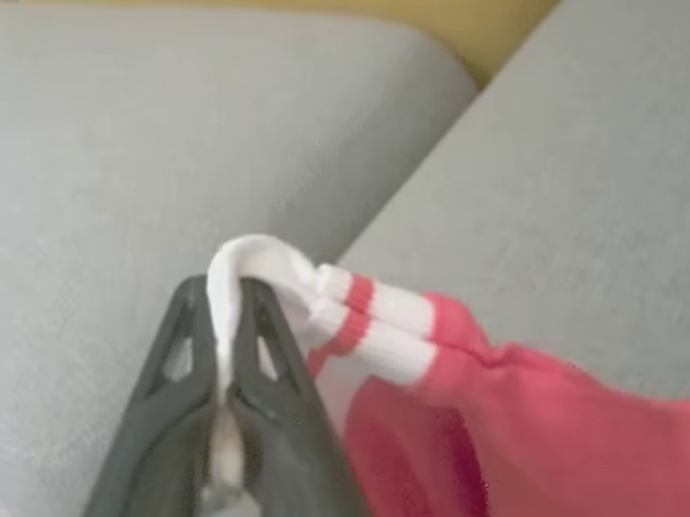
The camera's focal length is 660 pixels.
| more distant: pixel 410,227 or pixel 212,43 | pixel 212,43 |
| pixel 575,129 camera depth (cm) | 42.8 |
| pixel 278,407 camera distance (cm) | 7.9 |
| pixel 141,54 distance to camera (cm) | 73.6 |
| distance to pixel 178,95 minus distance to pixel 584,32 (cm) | 12.8 |
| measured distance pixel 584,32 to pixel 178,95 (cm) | 35.9 |
